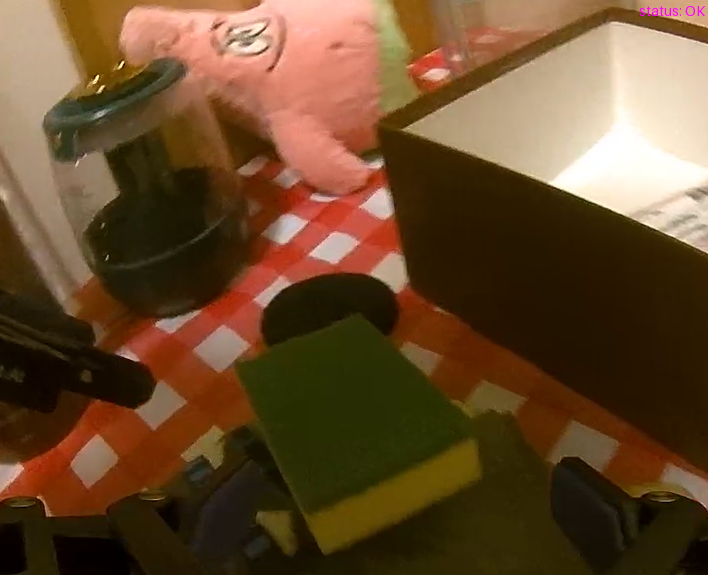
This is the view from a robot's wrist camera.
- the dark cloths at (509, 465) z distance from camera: 24.6 centimetres
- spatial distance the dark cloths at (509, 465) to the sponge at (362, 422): 7.2 centimetres
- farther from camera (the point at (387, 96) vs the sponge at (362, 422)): The point at (387, 96)
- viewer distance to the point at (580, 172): 42.7 centimetres
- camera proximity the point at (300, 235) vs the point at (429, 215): The point at (429, 215)
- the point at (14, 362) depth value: 15.7 centimetres
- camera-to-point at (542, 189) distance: 22.6 centimetres
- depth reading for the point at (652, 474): 24.5 centimetres
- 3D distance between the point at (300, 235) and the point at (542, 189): 24.4 centimetres
